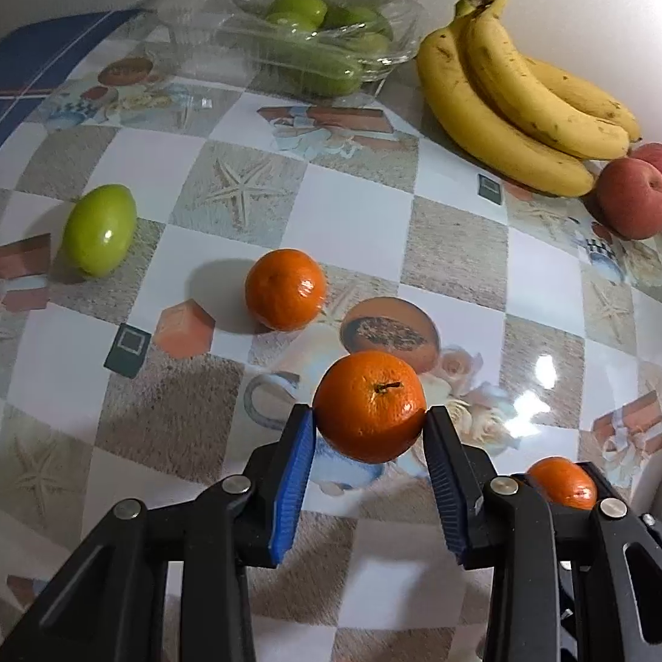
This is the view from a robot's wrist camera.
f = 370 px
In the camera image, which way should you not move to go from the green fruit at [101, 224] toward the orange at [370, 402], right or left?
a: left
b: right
a

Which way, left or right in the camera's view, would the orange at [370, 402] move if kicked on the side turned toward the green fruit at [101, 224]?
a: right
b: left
a

